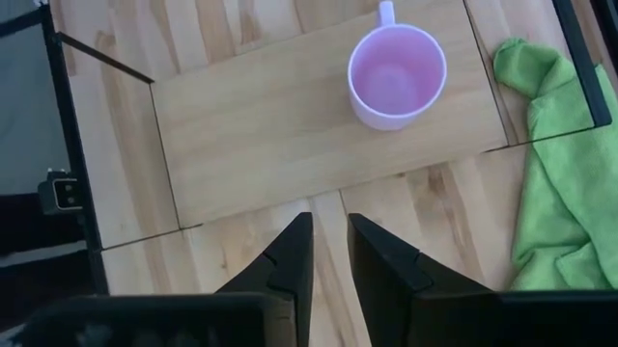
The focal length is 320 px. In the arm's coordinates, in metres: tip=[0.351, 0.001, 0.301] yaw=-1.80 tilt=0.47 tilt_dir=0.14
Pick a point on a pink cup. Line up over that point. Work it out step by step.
Pink cup: pixel (398, 61)
Spot straight below the gripper: (357, 204)
Gap right in the image: about 0.046 m
Gap up in the image: about 0.156 m
Image right, in the arm's axes = (cos(yaw), sin(yaw)) = (cos(-1.80), sin(-1.80)) = (-0.227, -0.974)
Image up, in the arm's axes = (-sin(yaw), cos(yaw)) = (0.974, -0.227)
Move = gap right * image right + gap up * image up = 0.046 * (-0.227, -0.974) + 0.156 * (0.974, -0.227) = (0.142, -0.080) m
Target = tip + move = (0.351, 0.001) + (0.142, -0.080) = (0.493, -0.079) m
Distance to move = sqrt(0.142^2 + (-0.080)^2) = 0.163 m
Lined up before the move (within 0.02 m)? 0.163 >= 0.02, so no
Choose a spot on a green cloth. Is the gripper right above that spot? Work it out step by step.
Green cloth: pixel (565, 246)
Spot straight below the gripper: (357, 204)
Gap right in the image: about 0.243 m
Gap up in the image: about -0.046 m
Image right, in the arm's axes = (cos(yaw), sin(yaw)) = (cos(-1.80), sin(-1.80)) = (-0.227, -0.974)
Image up, in the arm's axes = (-sin(yaw), cos(yaw)) = (0.974, -0.227)
Move = gap right * image right + gap up * image up = 0.243 * (-0.227, -0.974) + (-0.046) * (0.974, -0.227) = (-0.100, -0.226) m
Target = tip + move = (0.351, 0.001) + (-0.100, -0.226) = (0.251, -0.225) m
Distance to move = sqrt((-0.100)^2 + (-0.226)^2) = 0.247 m
Lined up (within 0.02 m)? 0.247 >= 0.02, so no
